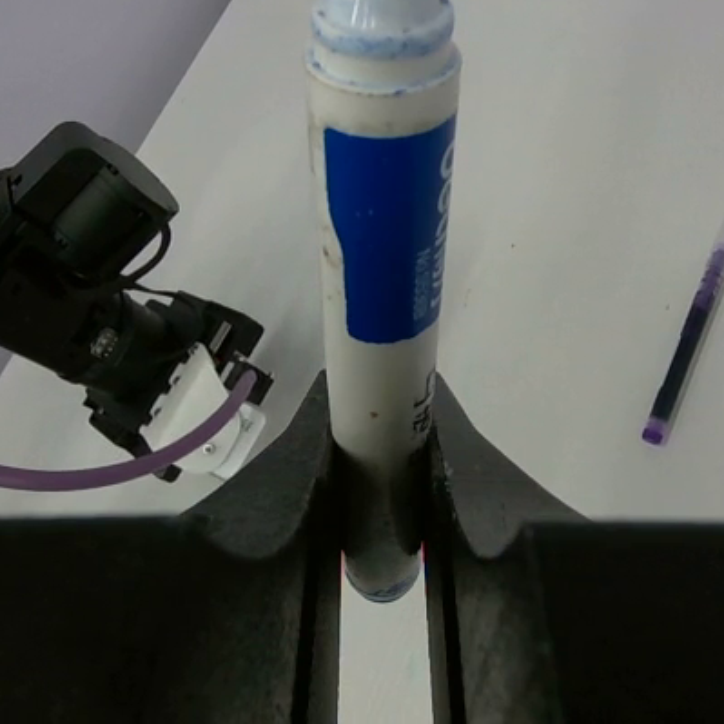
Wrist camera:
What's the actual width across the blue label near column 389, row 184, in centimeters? It measures about 1.1 centimeters.
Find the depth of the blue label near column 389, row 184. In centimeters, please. Looks like 6.7 centimeters.
